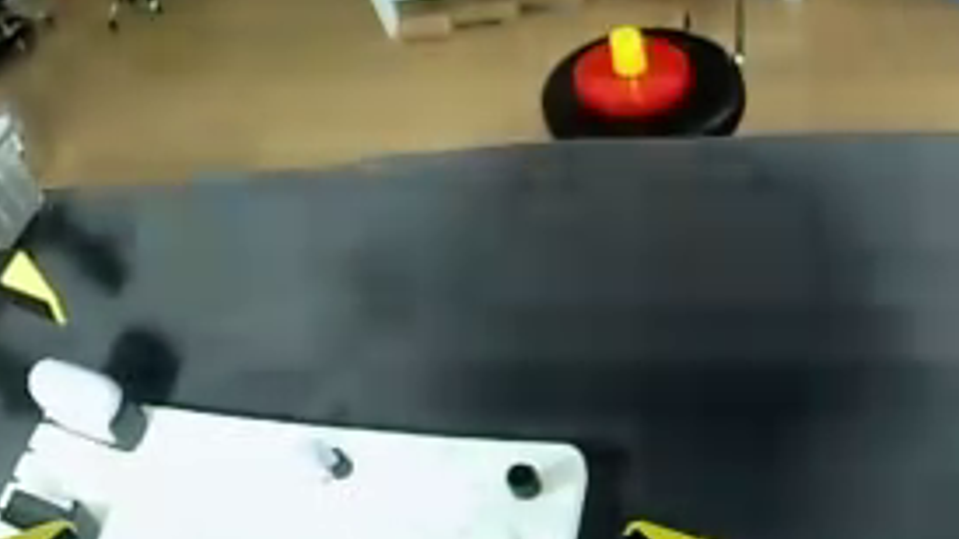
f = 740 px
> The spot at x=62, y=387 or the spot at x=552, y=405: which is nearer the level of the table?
spot at x=552, y=405
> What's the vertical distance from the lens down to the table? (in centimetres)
26
